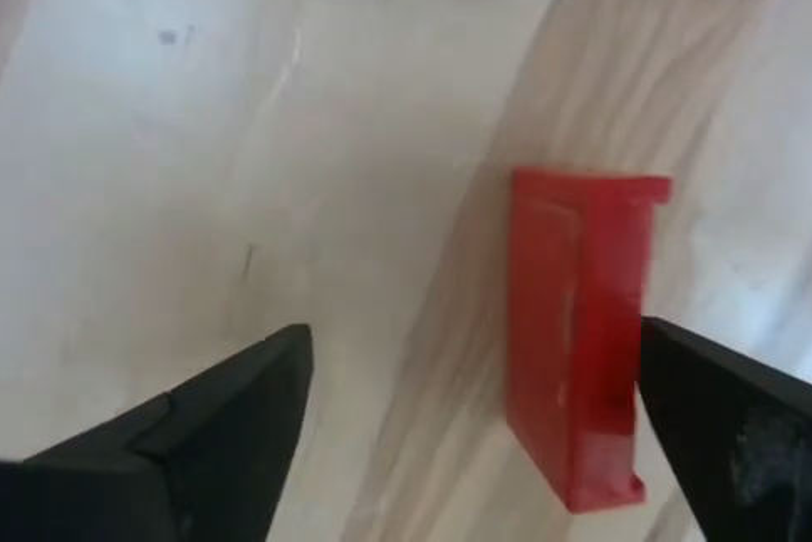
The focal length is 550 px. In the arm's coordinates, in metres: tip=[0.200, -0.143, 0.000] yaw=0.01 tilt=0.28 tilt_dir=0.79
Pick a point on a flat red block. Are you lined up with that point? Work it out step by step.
Flat red block: at (586, 333)
Where the gripper would land: (460, 318)
Error right in the image: about 0.013 m
Error up in the image: about 0.006 m, after correcting for the viewing angle (in raw pixels, the point is below the landing spot)
Image right, in the arm's axes = (cos(yaw), sin(yaw)) = (cos(0.01), sin(0.01)) = (1.000, 0.010)
Image up, in the arm's axes = (-sin(yaw), cos(yaw)) = (-0.010, 1.000)
Move = error right * image right + error up * image up = 0.013 * (1.000, 0.010) + 0.006 * (-0.010, 1.000) = (0.013, 0.006) m
Goal = tip + move = (0.200, -0.143) + (0.013, 0.006) = (0.213, -0.137) m
Distance to move = sqrt(0.013^2 + 0.006^2) = 0.014 m
Lined up (within 0.02 m)? 0.014 < 0.02, so yes
